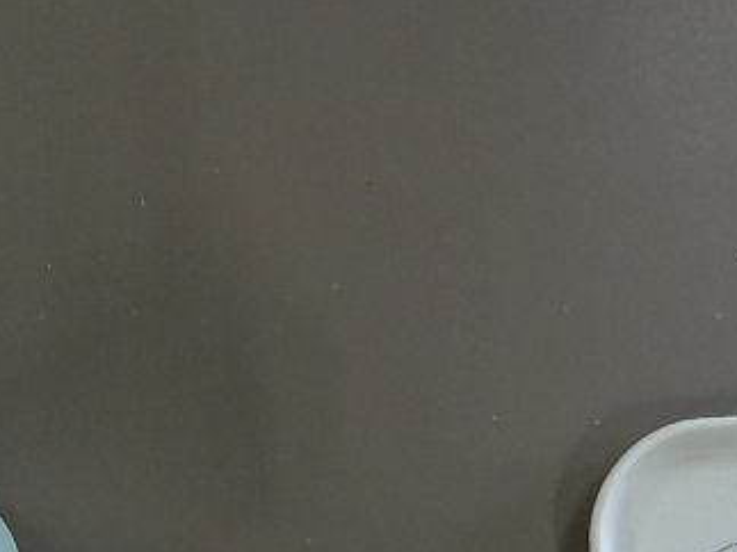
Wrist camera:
i need the depth for the point at (x=163, y=459)
Measure in inches. Tell me briefly. Roughly 11.8 inches.
Estimate the real-world distance between the point at (x=457, y=174) and the point at (x=163, y=459). Measure in inches. Tell me briefly. Around 4.7 inches, point to point.
Estimate the distance from the camera to the point at (x=30, y=158). Measure in inches. Tell me briefly. 12.4 inches from the camera.
Range to the point at (x=457, y=174)? Measure in inches. Answer in a sentence. The camera is 12.6 inches from the point at (x=457, y=174).
